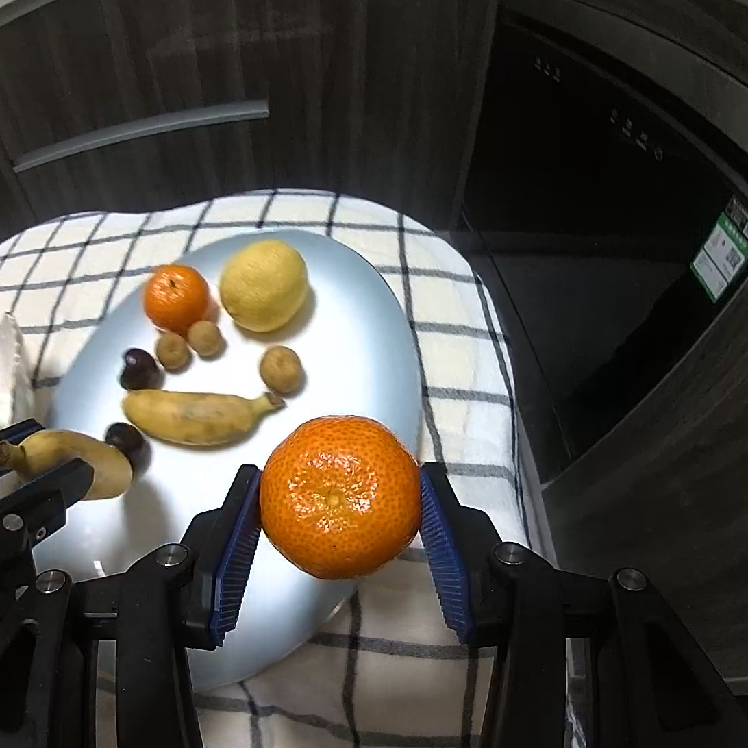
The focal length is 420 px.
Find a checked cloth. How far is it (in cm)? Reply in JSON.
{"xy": [383, 697], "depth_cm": 16.1}
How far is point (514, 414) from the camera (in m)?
0.259
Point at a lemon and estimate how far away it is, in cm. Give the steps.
Location: (265, 283)
Edge pixels: (231, 317), (297, 251)
Apparent span = √((297 - 231)² + (317 - 251)²) = 93 px
Physical span ≈ 5.9 cm
Depth = focal length × physical span / apparent span = 420 × 5.9 / 93 = 26.6 cm
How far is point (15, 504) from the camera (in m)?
0.098
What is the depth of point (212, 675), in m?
0.150
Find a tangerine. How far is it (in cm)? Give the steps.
Location: (341, 481)
Edge pixels: (259, 497), (420, 497)
Apparent span = 420 - 259 = 161 px
Physical span ≈ 4.2 cm
Depth = focal length × physical span / apparent span = 420 × 4.2 / 161 = 11.0 cm
